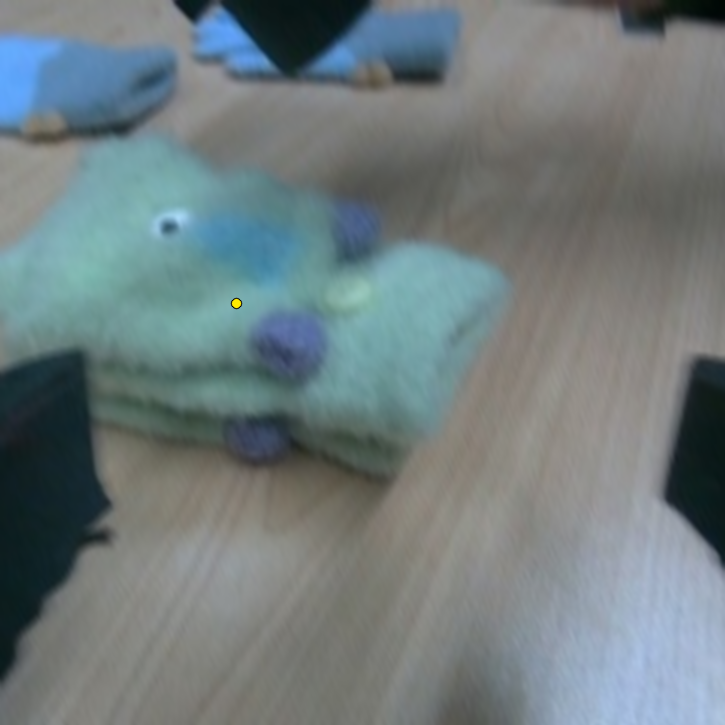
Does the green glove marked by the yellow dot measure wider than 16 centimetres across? nope
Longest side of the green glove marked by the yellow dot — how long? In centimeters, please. 10.8
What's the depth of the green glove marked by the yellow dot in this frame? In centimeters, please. 14.5
